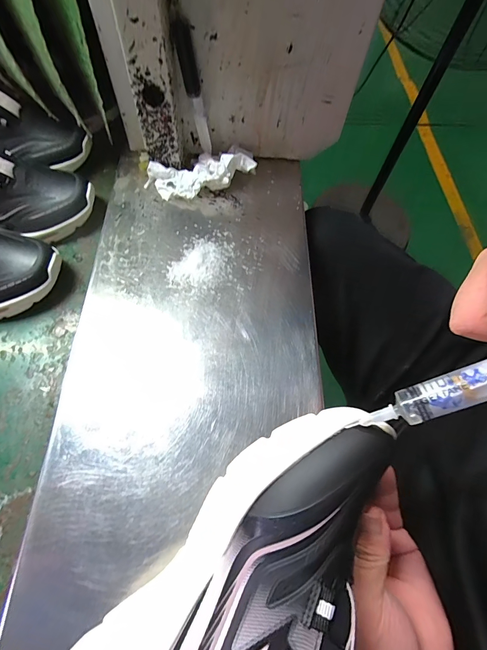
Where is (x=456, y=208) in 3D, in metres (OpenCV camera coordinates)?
(0.852, -0.465, 1.305)

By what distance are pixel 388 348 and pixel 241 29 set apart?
0.372m

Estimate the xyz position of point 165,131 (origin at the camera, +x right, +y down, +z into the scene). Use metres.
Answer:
(-0.086, -0.211, 0.357)

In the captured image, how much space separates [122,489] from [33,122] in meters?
0.424

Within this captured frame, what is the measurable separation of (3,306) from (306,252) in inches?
12.79

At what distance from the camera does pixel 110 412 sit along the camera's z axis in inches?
11.25

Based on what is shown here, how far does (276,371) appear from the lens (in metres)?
0.309

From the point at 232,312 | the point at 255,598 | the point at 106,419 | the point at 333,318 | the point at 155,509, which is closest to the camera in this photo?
the point at 255,598

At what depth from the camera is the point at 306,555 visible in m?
0.146

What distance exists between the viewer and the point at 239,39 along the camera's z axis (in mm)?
316

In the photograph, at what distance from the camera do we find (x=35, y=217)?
36.1 centimetres

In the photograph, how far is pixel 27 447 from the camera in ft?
0.969

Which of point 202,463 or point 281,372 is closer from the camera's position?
point 202,463

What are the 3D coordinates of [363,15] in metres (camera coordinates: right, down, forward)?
(0.107, -0.277, 0.292)

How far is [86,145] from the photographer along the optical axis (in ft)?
1.348

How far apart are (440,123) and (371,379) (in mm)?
1653

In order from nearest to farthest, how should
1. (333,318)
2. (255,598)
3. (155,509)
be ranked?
(255,598) < (155,509) < (333,318)

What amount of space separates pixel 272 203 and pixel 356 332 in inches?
7.61

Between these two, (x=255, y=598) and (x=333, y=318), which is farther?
(x=333, y=318)

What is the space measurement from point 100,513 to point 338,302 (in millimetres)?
332

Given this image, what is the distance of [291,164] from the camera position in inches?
17.03

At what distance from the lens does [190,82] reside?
0.339 meters

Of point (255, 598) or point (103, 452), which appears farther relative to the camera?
point (103, 452)
